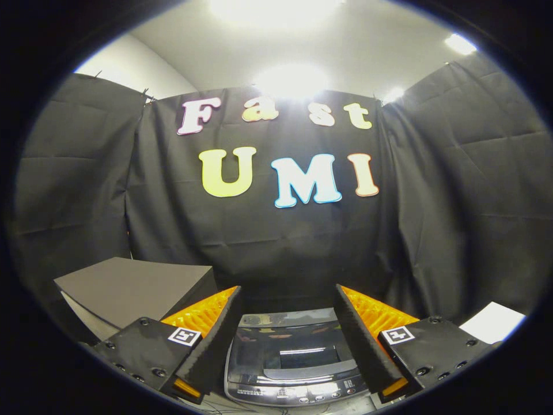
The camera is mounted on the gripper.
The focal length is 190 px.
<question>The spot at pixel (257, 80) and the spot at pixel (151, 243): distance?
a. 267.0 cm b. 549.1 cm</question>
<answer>a.</answer>
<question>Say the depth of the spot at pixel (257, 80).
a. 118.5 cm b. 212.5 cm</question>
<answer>b.</answer>
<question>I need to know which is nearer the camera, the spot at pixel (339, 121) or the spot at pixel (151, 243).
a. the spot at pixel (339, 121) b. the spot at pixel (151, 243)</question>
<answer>b.</answer>
